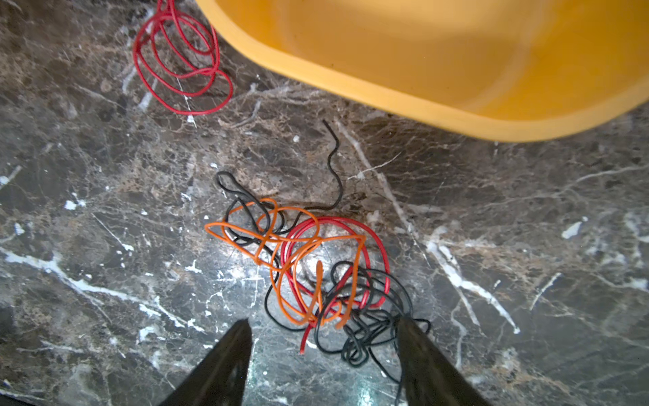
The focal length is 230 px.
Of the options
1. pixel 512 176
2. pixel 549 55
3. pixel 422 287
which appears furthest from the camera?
pixel 422 287

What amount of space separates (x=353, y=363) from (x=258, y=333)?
0.251 feet

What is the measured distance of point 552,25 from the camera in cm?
10.6

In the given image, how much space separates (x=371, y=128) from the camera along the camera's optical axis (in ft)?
0.448

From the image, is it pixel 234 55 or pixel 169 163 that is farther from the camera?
pixel 169 163

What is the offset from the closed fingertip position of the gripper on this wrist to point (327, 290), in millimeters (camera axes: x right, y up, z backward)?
(3, -9, -67)

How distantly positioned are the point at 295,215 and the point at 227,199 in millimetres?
49

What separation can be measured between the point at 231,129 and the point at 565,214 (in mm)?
208

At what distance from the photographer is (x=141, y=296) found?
0.188 metres

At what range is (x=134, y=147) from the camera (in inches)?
6.40

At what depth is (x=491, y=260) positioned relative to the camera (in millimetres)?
141

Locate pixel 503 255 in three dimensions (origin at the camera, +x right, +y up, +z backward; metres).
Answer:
(0.110, -0.031, -0.139)

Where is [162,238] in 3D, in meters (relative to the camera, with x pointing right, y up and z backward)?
(-0.125, -0.027, -0.174)

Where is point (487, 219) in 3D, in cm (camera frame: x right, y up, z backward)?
(9.8, -1.0, -13.7)

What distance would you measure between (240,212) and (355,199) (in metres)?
0.080

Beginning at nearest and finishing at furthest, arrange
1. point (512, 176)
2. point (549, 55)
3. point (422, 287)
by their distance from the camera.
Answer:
point (549, 55)
point (512, 176)
point (422, 287)

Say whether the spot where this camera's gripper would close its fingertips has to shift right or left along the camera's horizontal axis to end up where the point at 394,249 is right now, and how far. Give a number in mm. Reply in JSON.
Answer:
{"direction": "right", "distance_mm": 47}

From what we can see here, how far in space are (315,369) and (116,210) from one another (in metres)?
0.193

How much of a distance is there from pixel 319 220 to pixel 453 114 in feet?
0.322

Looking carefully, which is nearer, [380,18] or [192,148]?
[380,18]

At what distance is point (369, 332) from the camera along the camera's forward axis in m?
0.162

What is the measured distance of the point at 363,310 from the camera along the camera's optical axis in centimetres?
15.4

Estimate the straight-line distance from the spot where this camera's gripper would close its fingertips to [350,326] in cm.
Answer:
8.0

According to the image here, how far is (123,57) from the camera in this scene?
15.1cm

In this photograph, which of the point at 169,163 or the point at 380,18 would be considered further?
the point at 169,163

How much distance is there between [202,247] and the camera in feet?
0.558

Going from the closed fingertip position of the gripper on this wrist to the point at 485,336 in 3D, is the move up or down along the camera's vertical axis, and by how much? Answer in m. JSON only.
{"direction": "down", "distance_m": 0.034}
